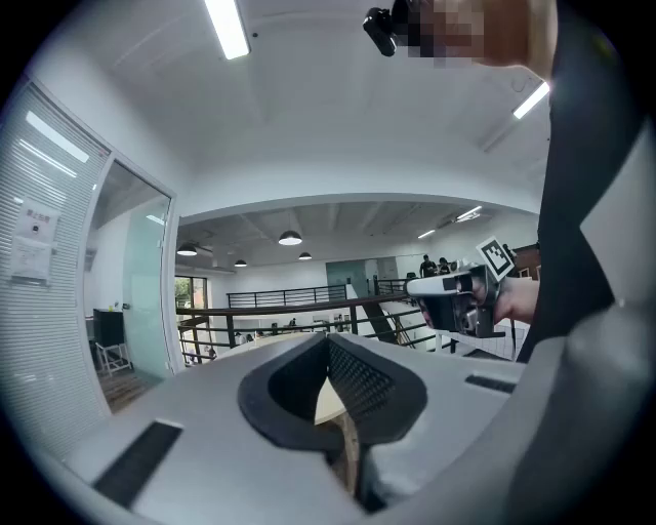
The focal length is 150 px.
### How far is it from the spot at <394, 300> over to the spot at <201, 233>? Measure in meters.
I'd say 5.938 m.

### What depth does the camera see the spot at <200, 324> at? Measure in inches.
It's roughly 202.8 in from the lens.

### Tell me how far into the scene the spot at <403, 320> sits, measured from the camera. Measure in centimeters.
The spot at <403, 320> sits about 532.5 cm away.

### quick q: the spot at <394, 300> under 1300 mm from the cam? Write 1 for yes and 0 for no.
0

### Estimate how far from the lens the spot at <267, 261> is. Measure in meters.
7.010 m, roughly.

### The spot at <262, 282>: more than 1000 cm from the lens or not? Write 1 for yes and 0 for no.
0

